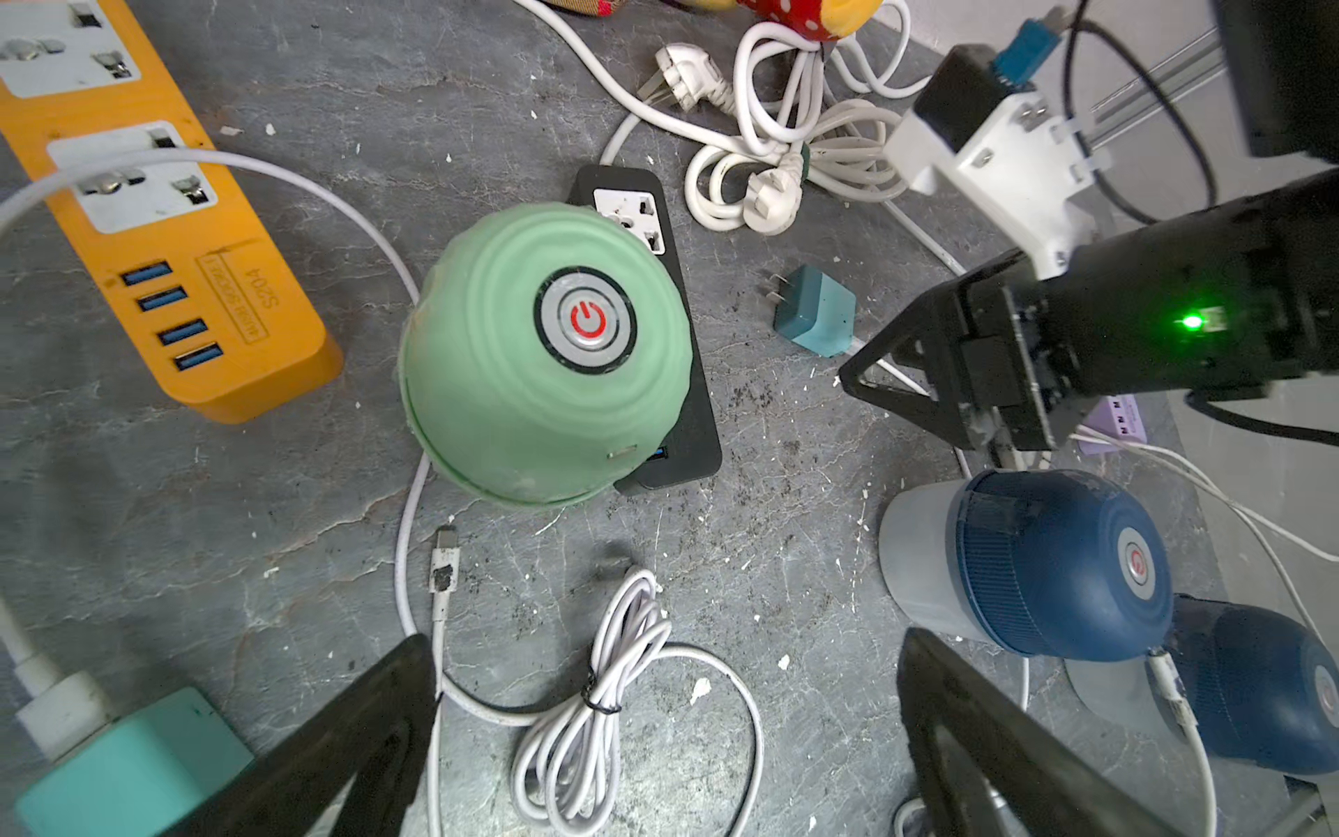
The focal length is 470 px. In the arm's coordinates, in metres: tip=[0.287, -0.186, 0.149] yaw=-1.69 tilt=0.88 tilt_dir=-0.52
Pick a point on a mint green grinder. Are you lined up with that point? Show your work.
Mint green grinder: pixel (544, 377)
Going straight down, the gripper lands at: (542, 613)
Gap right in the picture ≈ -0.026 m
Gap up in the picture ≈ 0.061 m
Picture right, in the arm's axes = (cos(yaw), sin(yaw)) = (cos(-1.69), sin(-1.69)) = (-0.119, -0.993)
Picture up, in the arm's axes = (-sin(yaw), cos(yaw)) = (0.993, -0.119)
Move = gap right * picture right + gap up * picture up = -0.026 * (-0.119, -0.993) + 0.061 * (0.993, -0.119) = (0.064, 0.019) m
New position = tip + move = (0.287, -0.186) + (0.064, 0.019) = (0.351, -0.167) m
Distance to move = sqrt(0.064^2 + 0.019^2) = 0.067 m
Lined up (within 0.02 m)? 0.067 >= 0.02, so no
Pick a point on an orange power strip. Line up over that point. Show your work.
Orange power strip: pixel (239, 318)
Going straight down, the gripper lands at: (542, 613)
Gap right in the picture ≈ -0.119 m
Gap up in the picture ≈ 0.096 m
Picture right, in the arm's axes = (cos(yaw), sin(yaw)) = (cos(-1.69), sin(-1.69)) = (-0.119, -0.993)
Picture up, in the arm's axes = (-sin(yaw), cos(yaw)) = (0.993, -0.119)
Move = gap right * picture right + gap up * picture up = -0.119 * (-0.119, -0.993) + 0.096 * (0.993, -0.119) = (0.109, 0.107) m
New position = tip + move = (0.287, -0.186) + (0.109, 0.107) = (0.396, -0.079) m
Distance to move = sqrt(0.109^2 + 0.107^2) = 0.153 m
Lined up before moving (within 0.02 m)? 0.153 >= 0.02, so no
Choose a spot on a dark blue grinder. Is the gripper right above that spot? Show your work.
Dark blue grinder: pixel (1052, 572)
Going straight down, the gripper lands at: (542, 613)
Gap right in the picture ≈ 0.207 m
Gap up in the picture ≈ 0.015 m
Picture right, in the arm's axes = (cos(yaw), sin(yaw)) = (cos(-1.69), sin(-1.69)) = (-0.119, -0.993)
Picture up, in the arm's axes = (-sin(yaw), cos(yaw)) = (0.993, -0.119)
Move = gap right * picture right + gap up * picture up = 0.207 * (-0.119, -0.993) + 0.015 * (0.993, -0.119) = (-0.010, -0.207) m
New position = tip + move = (0.287, -0.186) + (-0.010, -0.207) = (0.277, -0.393) m
Distance to move = sqrt((-0.010)^2 + (-0.207)^2) = 0.207 m
Lined up (within 0.02 m)? 0.207 >= 0.02, so no
